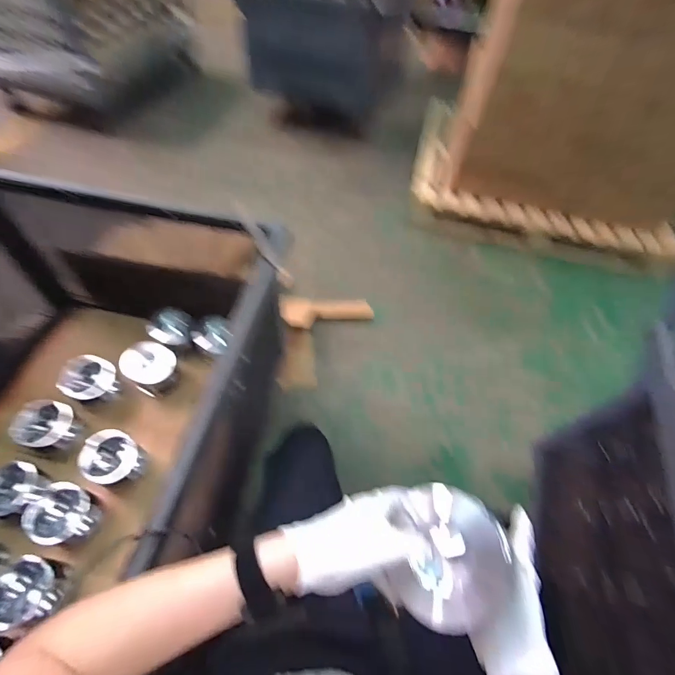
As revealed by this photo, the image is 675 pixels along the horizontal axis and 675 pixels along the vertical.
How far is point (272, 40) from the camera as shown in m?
1.981

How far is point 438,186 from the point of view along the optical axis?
1.846 m

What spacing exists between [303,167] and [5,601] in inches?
96.41

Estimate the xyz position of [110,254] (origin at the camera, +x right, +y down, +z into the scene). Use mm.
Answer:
(-742, -272, 1219)

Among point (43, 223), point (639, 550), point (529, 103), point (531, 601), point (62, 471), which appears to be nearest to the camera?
point (531, 601)

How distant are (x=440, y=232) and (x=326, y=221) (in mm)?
751

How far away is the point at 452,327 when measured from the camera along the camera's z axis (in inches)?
57.98

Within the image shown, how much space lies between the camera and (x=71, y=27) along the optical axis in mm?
1833

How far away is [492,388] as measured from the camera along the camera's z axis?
1412 mm

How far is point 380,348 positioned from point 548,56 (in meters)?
1.243

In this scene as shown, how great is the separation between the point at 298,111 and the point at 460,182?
1.173 metres

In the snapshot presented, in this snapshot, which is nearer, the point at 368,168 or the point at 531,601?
the point at 531,601

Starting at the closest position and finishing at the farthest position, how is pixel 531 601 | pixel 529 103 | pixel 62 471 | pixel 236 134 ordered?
pixel 531 601 < pixel 62 471 < pixel 529 103 < pixel 236 134

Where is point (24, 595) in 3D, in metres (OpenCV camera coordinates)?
(-0.620, 0.512, 0.739)

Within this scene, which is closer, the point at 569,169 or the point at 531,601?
the point at 531,601

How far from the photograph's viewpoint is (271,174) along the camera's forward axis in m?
2.521

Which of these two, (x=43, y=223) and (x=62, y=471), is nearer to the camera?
(x=62, y=471)

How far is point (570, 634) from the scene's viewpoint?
70.7 centimetres

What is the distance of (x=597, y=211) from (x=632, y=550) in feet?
4.931

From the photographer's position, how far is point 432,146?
2.039 meters

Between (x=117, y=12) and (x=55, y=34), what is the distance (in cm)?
33.5

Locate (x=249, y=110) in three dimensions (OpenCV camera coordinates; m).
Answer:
(-0.539, -1.388, 2.278)

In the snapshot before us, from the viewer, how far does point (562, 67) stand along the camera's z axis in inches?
53.84
